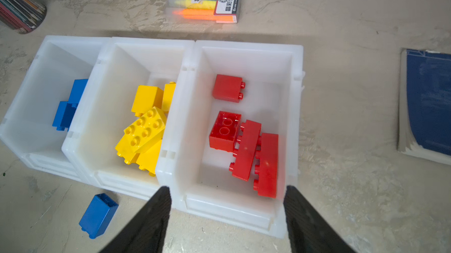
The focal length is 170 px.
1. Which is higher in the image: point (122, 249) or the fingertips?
the fingertips
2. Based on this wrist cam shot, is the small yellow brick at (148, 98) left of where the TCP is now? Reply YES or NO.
YES
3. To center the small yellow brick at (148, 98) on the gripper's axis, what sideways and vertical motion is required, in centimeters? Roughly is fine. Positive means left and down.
(11, 2)
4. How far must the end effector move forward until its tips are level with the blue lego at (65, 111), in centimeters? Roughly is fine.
17
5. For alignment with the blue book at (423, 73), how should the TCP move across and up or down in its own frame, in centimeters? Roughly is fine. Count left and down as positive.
(-25, -2)
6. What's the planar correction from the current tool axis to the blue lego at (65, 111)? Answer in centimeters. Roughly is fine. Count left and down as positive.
(25, 5)
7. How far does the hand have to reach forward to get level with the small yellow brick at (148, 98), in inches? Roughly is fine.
6
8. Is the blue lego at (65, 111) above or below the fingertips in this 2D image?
above
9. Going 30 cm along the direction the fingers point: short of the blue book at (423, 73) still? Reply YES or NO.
NO
